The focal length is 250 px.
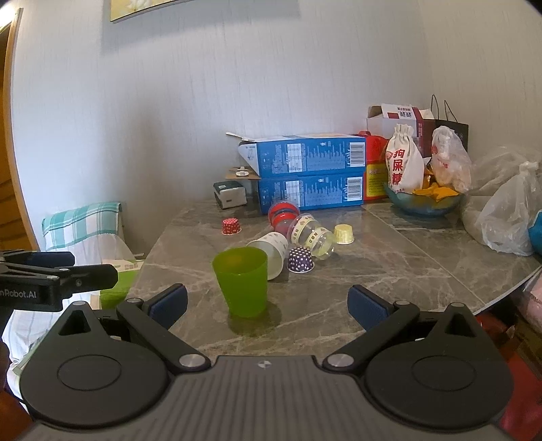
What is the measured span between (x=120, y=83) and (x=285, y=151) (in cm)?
71.6

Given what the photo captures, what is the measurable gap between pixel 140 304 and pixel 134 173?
942mm

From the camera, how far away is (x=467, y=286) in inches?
12.37

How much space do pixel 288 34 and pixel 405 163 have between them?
2.117 feet

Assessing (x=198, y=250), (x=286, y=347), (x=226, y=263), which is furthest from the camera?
(x=198, y=250)

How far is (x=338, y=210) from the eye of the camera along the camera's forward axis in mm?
697

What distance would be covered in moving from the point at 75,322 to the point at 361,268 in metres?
0.425

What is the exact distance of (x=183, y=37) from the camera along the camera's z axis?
70.1 cm

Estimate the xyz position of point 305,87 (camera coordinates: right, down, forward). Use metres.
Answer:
(0.133, -0.519, 0.825)

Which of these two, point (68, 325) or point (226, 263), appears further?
point (226, 263)

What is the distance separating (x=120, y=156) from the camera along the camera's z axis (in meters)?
0.839

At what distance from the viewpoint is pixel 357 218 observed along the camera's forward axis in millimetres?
632

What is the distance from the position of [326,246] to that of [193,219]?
0.451 m

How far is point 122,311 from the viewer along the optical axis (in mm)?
77

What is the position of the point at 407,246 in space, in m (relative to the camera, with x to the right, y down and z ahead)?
(0.286, 0.039, 0.464)

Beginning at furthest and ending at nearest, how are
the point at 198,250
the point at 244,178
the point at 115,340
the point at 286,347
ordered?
the point at 244,178
the point at 198,250
the point at 286,347
the point at 115,340

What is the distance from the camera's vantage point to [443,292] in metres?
0.319

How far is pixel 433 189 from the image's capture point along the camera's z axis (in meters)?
0.514

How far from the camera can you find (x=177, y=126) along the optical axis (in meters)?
0.831

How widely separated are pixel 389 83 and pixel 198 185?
88.2cm

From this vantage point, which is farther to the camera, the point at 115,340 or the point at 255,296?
the point at 255,296

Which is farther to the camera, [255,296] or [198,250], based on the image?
[198,250]

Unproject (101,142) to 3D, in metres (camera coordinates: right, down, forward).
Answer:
(-0.668, -0.339, 0.805)
